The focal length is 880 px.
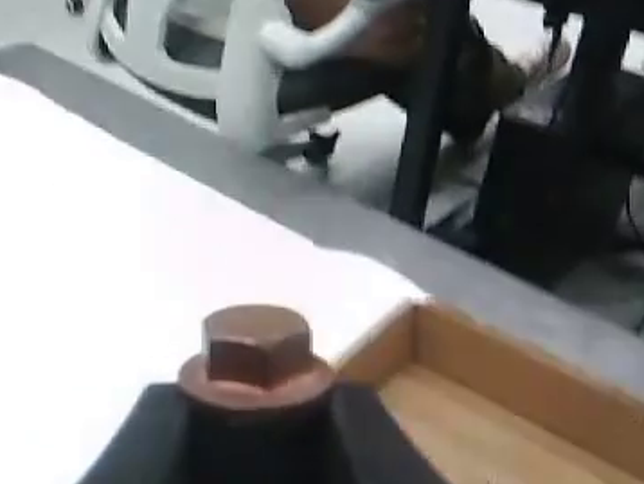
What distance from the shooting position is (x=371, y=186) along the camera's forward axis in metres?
1.913

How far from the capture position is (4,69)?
0.755 metres

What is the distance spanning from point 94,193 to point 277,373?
20.51 inches

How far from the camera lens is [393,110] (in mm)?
2232

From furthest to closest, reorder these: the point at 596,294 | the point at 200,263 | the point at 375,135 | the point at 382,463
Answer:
the point at 375,135 > the point at 596,294 > the point at 200,263 > the point at 382,463

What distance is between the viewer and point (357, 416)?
10.6 centimetres

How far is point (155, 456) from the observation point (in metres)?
0.095

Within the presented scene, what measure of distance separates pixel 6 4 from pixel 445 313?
2609 mm

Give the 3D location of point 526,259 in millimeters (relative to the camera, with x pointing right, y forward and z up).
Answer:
(379, 1691, -32)

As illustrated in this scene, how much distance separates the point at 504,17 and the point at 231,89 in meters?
1.116

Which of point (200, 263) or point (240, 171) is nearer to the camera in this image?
point (200, 263)

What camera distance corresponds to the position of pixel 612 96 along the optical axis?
1768 millimetres

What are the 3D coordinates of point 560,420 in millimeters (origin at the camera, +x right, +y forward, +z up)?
(118, 457, -88)

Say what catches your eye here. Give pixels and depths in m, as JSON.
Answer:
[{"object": "rusty bolt", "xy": [256, 351], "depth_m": 0.109}, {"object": "box", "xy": [527, 443], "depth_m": 0.455}]

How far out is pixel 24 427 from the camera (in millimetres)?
423

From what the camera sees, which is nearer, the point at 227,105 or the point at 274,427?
the point at 274,427

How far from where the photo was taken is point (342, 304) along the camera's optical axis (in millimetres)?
527

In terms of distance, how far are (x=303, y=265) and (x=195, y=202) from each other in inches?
3.96
